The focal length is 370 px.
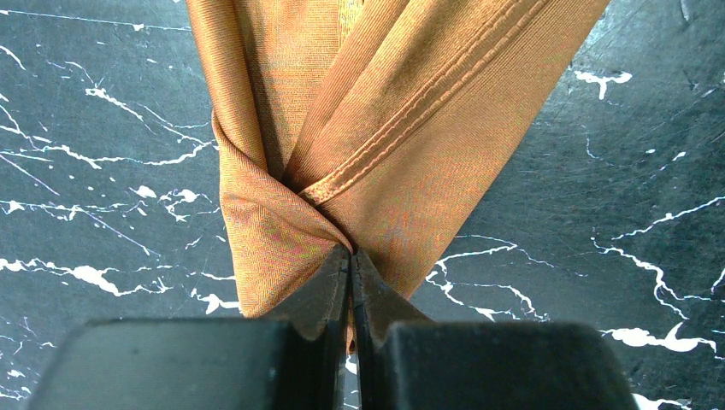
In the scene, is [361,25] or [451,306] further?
[451,306]

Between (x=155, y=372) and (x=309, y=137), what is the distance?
108mm

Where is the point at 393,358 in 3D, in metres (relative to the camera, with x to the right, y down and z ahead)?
(0.003, 0.013, 0.032)

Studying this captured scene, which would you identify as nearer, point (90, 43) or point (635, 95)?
point (635, 95)

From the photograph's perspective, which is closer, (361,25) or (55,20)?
(361,25)

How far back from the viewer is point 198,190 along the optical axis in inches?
6.38

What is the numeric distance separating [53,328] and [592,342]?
11.13 inches

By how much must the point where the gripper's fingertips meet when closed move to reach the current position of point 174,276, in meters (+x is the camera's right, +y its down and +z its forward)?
(-0.088, 0.016, 0.034)

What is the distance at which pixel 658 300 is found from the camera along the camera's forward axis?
0.450ft

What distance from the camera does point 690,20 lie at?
0.346 feet

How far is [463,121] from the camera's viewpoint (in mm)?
120

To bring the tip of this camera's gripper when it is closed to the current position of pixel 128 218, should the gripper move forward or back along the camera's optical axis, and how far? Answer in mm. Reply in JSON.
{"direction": "forward", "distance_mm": 27}

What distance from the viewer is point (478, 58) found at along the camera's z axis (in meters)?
0.11

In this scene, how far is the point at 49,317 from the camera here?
0.710 feet

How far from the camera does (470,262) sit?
14.8 cm

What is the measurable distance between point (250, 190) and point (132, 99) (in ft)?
0.23

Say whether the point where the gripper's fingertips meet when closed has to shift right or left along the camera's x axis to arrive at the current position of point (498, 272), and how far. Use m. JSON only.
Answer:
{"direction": "right", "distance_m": 0.059}

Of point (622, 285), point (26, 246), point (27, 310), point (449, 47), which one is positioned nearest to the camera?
point (449, 47)

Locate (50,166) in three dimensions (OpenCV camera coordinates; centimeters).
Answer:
(-14.6, -2.0, 17.5)

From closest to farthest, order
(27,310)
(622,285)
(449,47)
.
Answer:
1. (449,47)
2. (622,285)
3. (27,310)

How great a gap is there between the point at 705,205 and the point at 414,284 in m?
0.10

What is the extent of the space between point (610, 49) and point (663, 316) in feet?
0.34

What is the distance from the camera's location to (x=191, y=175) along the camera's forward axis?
160mm

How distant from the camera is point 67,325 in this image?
0.708 ft

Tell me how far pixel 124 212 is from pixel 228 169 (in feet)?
0.26

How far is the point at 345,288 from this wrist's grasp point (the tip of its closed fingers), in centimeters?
4.9

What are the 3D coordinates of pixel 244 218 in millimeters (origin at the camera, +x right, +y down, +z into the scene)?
(-41, 4, 136)
